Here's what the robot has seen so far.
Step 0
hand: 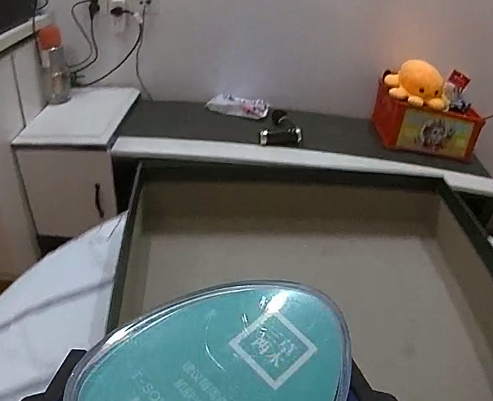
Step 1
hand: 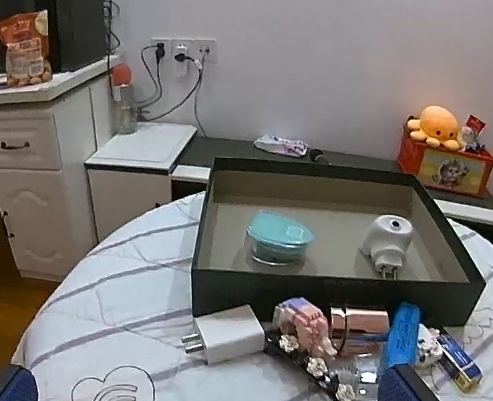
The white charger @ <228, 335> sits 31 centimetres from the camera.
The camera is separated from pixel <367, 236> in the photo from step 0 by 36 centimetres.
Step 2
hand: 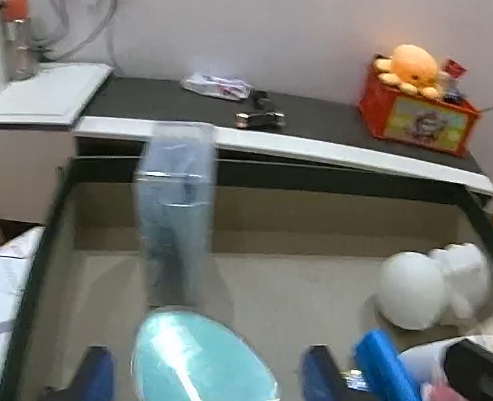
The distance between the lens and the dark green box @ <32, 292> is 16 centimetres.
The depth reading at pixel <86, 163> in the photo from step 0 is 107 centimetres.
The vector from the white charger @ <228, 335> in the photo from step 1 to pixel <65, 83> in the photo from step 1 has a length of 105 centimetres.
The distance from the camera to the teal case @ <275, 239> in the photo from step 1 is 41 centimetres.
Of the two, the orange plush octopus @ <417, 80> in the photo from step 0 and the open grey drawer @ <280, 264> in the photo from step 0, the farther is the orange plush octopus.
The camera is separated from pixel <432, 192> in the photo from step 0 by 37 centimetres.
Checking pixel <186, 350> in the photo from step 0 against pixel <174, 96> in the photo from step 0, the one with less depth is pixel <186, 350> in the photo from step 0.
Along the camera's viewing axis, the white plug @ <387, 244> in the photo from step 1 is 41 centimetres out.
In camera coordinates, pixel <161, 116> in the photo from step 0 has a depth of 125 centimetres.
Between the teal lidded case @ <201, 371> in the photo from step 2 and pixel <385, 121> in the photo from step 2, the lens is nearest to the teal lidded case @ <201, 371> in the photo from step 2.
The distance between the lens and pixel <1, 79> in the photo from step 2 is 102 centimetres.
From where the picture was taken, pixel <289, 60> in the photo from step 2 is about 122 centimetres away.
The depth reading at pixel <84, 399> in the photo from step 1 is 26 centimetres.
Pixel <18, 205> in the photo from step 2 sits 107 centimetres from the camera.
